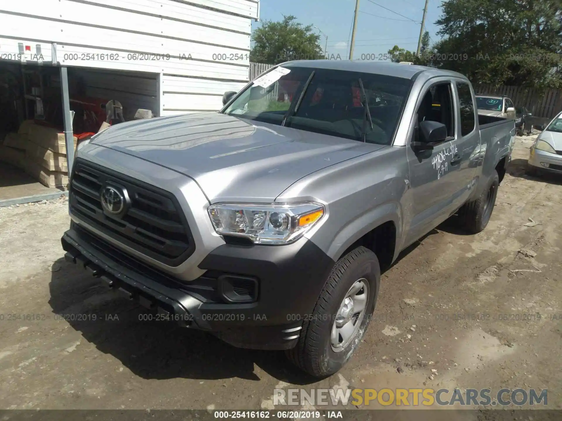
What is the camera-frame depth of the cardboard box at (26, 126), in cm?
727.0
